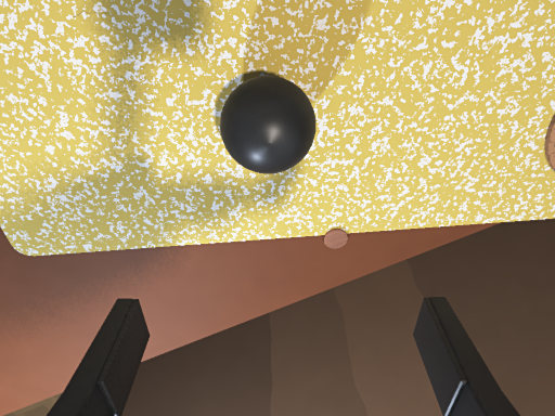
Q1. What's the length of the vector from the coin at [335, 238] to the spot at [82, 165] (cm)? Round it.
A1. The real-world distance between the coin at [335, 238] and the spot at [82, 165] is approximately 20 cm.

Q2. what is distance between the ball at [268, 125] and the spot at [280, 43]
(in cm) Round it.
A2. The segment joining the ball at [268, 125] and the spot at [280, 43] has a length of 6 cm.

Q3. i need the depth for the spot at [361, 213]
(in cm) Round it.
A3. The estimated depth of the spot at [361, 213] from the camera is 29 cm.

